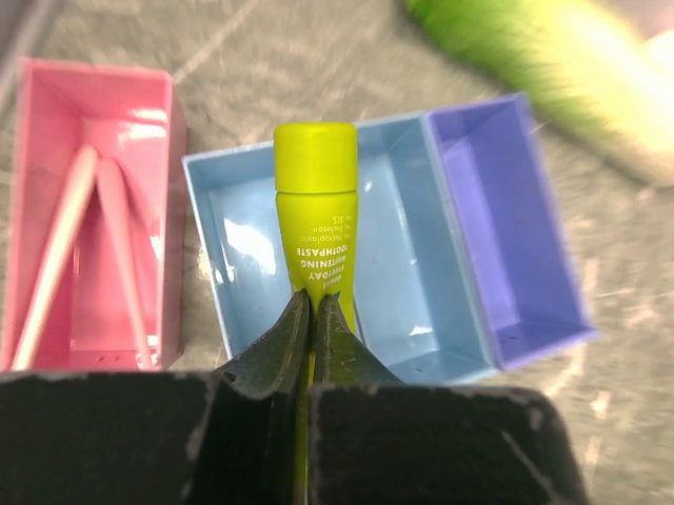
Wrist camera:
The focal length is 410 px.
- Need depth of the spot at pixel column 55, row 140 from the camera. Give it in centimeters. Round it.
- 24 cm
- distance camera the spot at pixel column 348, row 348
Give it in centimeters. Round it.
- 9 cm
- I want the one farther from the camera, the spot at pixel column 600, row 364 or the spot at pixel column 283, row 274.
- the spot at pixel column 600, row 364
